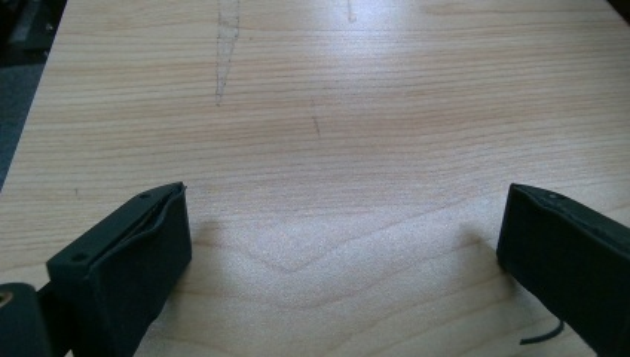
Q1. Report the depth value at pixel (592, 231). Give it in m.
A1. Close to 0.064m.

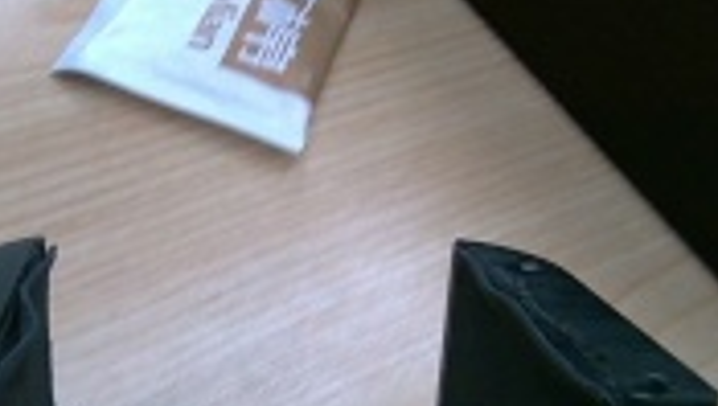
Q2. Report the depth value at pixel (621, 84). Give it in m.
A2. Close to 0.180m.

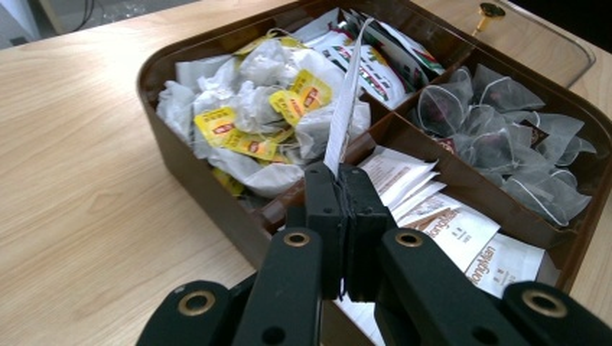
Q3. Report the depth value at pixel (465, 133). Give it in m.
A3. Close to 0.225m.

